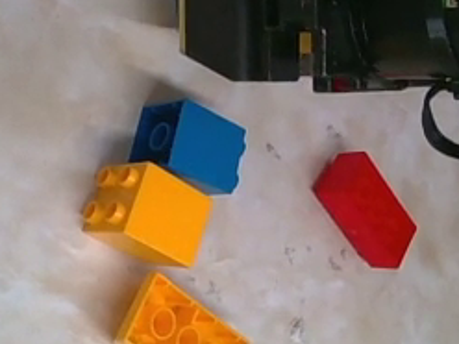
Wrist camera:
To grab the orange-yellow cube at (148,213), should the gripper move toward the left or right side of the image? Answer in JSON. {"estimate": "left"}
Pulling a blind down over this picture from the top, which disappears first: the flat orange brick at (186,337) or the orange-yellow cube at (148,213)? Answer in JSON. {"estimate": "the orange-yellow cube"}
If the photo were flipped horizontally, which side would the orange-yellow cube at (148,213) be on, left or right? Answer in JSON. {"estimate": "right"}
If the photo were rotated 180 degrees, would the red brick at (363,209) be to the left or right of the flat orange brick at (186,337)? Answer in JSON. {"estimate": "left"}
